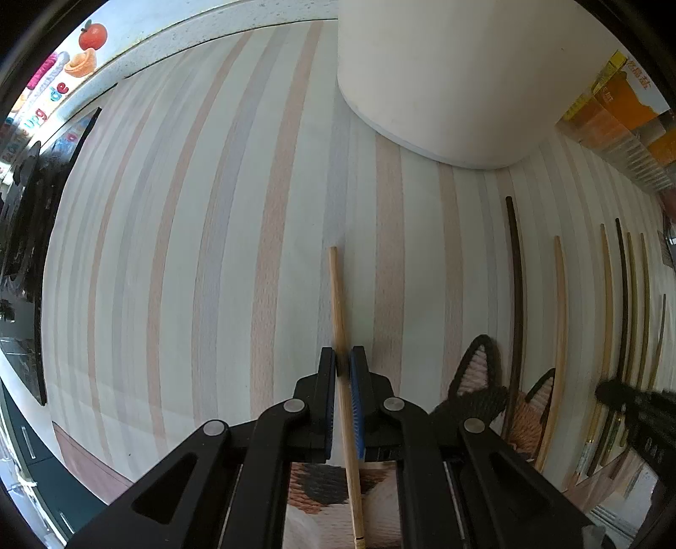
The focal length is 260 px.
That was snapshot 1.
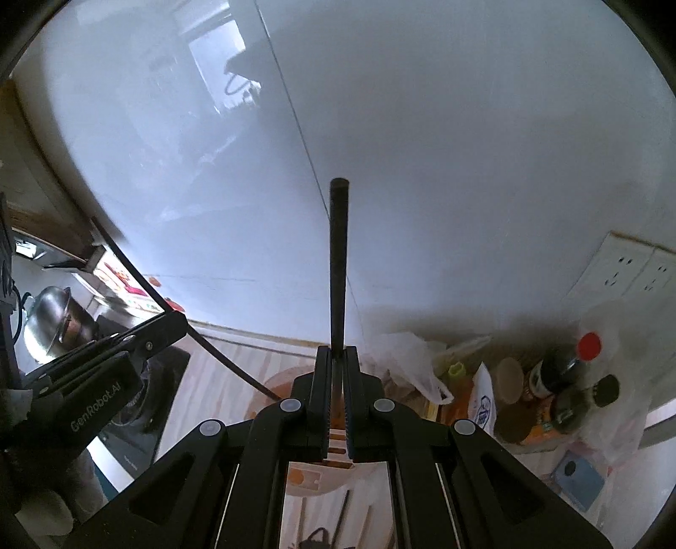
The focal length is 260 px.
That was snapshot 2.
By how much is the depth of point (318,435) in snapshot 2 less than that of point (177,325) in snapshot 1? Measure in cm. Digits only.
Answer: 8.4
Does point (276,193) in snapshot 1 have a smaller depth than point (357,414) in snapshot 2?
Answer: No.
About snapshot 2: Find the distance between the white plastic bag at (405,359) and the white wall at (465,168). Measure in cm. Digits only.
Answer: 20.9
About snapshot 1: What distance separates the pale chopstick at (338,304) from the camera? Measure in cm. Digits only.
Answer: 13.6
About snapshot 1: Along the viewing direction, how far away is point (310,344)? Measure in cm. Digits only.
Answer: 14.3
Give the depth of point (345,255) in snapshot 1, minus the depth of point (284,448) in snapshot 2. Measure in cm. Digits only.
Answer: 8.8
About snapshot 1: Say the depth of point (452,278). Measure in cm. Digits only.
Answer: 14.5
